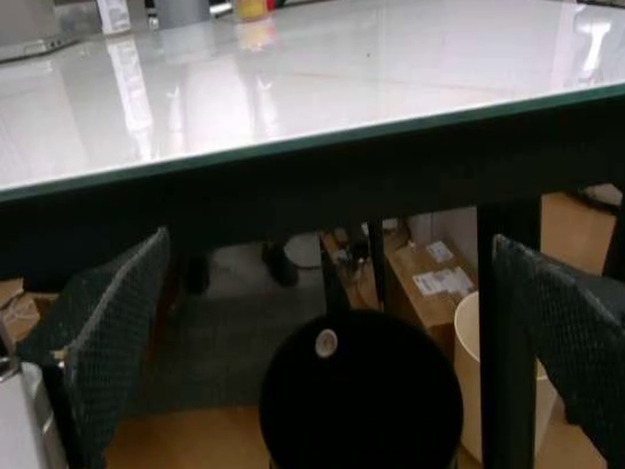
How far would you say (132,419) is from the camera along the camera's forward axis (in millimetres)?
1064

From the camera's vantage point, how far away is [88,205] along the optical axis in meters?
0.18

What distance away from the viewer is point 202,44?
458 millimetres

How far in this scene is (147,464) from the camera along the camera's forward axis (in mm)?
958

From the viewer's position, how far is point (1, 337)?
1141 millimetres

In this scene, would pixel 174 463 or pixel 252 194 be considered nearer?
pixel 252 194

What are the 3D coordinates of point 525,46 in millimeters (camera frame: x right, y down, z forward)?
(144, -96, 259)

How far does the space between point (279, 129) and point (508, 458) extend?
0.35 metres

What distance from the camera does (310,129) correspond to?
7.34 inches

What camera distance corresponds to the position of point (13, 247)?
7.33 inches

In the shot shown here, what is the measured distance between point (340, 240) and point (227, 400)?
2.166ft

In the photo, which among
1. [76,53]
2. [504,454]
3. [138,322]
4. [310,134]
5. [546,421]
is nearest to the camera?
[138,322]

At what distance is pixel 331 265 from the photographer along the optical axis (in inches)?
53.99

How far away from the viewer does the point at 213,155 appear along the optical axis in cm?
17.9

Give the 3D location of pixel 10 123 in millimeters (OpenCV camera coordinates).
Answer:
(-241, -67, 278)

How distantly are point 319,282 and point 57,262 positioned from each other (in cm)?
111.8

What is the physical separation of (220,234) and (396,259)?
101.6 cm

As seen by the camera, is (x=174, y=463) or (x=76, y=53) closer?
(x=76, y=53)

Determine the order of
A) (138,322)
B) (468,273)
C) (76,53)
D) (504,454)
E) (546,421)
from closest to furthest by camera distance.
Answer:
(138,322) < (504,454) < (76,53) < (546,421) < (468,273)

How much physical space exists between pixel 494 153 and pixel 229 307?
111.8 cm

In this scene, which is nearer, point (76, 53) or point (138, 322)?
point (138, 322)

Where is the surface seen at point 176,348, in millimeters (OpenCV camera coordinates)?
(-423, 261, 1117)

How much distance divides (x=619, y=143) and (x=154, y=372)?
3.651 ft
